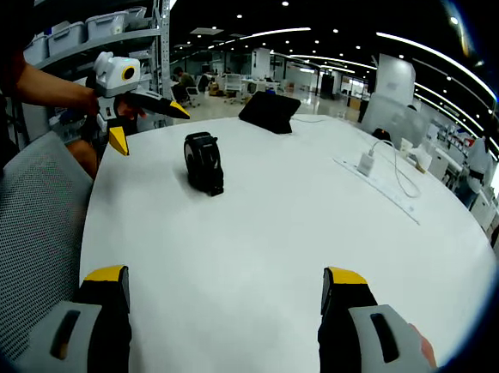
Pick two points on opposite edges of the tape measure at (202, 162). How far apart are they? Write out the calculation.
True size ~ 10.6 cm
Edges: (198, 132), (208, 194)
Size in the image = sqrt((208 - 198)**2 + (194 - 132)**2) = 63 px
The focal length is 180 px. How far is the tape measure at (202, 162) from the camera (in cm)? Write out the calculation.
Distance = focal length * true size / size in the image = 180 * 10.6 / 63 = 30.3 cm
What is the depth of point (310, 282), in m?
0.169
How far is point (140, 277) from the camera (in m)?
0.170
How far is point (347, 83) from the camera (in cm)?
414.2
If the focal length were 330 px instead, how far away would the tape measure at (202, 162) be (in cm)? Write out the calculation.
Distance = focal length * true size / size in the image = 330 * 10.6 / 63 = 55.5 cm
